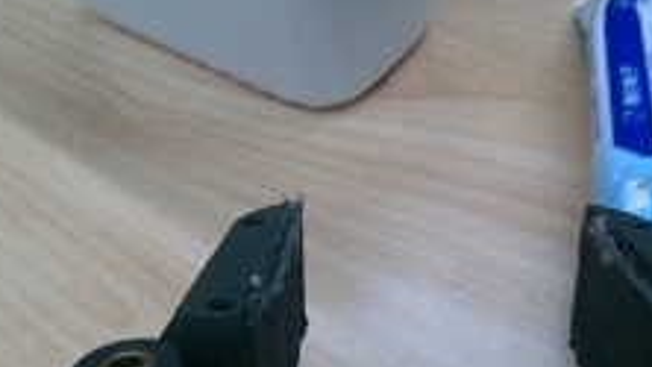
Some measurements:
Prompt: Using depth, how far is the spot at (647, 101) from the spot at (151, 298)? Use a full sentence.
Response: The spot at (647, 101) and the spot at (151, 298) are 143 millimeters apart.

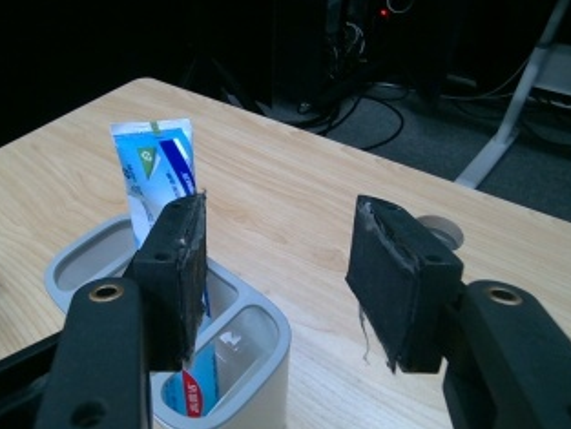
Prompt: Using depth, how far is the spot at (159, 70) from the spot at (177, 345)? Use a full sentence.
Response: The spot at (159, 70) and the spot at (177, 345) are 1451 millimeters apart.

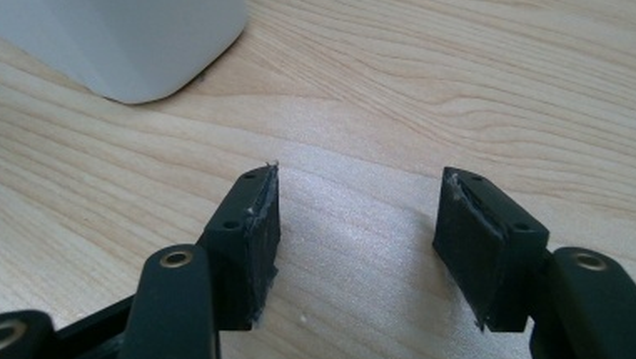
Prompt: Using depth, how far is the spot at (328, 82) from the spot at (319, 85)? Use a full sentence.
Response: The spot at (328, 82) and the spot at (319, 85) are 4 millimeters apart.

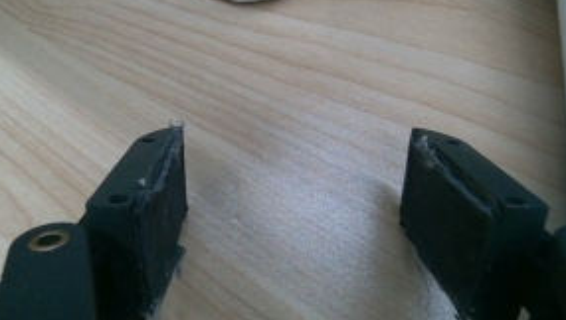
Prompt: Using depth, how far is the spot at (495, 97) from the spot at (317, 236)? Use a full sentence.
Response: The spot at (495, 97) and the spot at (317, 236) are 69 millimeters apart.

